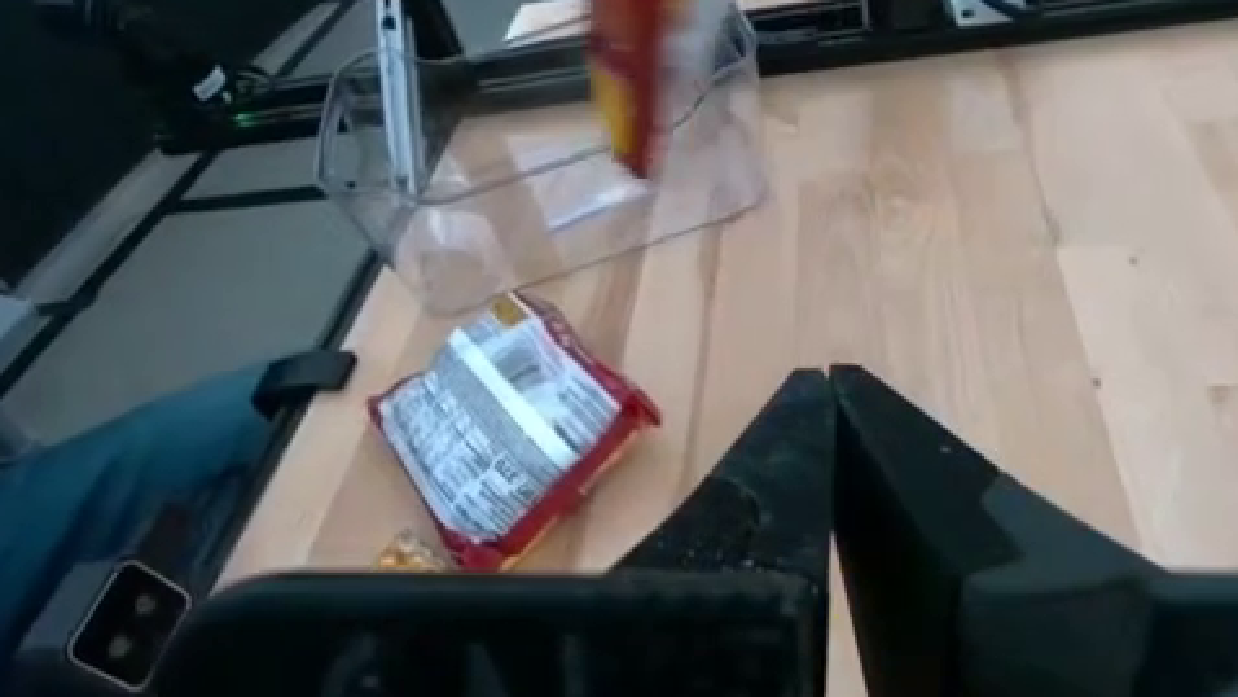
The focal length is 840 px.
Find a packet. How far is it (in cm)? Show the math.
Location: (508, 423)
Edge pixels: (423, 501), (583, 350)
Apparent size = √((583 - 423)² + (501 - 350)²) = 220 px
True size ≈ 9.7 cm
Distance from the camera = focal length · true size / apparent size = 840 · 9.7 / 220 = 37.0 cm
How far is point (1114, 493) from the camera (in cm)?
34.1
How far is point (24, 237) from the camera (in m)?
2.099
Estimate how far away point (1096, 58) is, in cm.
56.3
